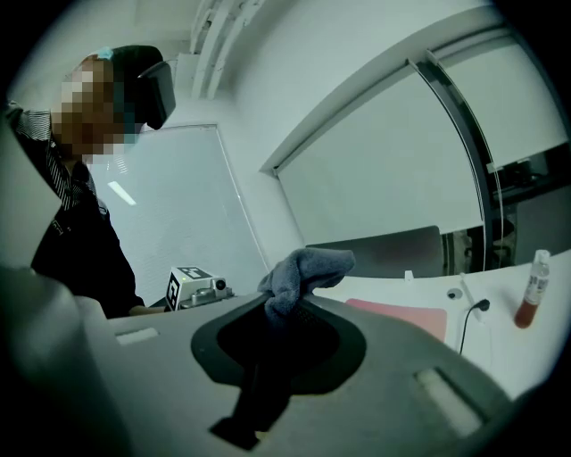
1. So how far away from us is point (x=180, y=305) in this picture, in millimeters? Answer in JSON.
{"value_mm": 149}
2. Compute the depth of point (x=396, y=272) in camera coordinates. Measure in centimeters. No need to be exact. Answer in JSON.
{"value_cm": 52}
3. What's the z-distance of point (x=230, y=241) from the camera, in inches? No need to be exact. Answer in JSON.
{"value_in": 37}
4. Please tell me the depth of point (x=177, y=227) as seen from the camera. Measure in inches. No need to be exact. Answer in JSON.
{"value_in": 30}
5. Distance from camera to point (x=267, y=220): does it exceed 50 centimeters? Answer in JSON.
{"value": true}
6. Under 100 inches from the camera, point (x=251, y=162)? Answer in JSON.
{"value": true}
